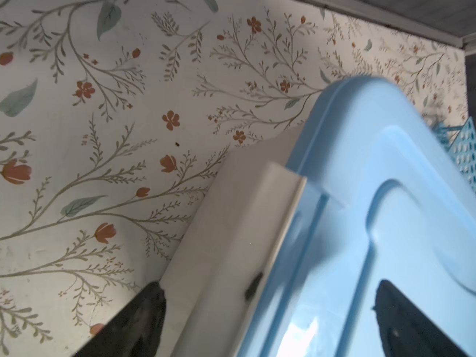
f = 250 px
Give the along-axis distance from the fingertip plane to the lid at pixel 393,219. Use centimetres. Format: JSON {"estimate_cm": 4.6}
The lid at pixel 393,219 right of the gripper? Format: JSON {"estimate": true}
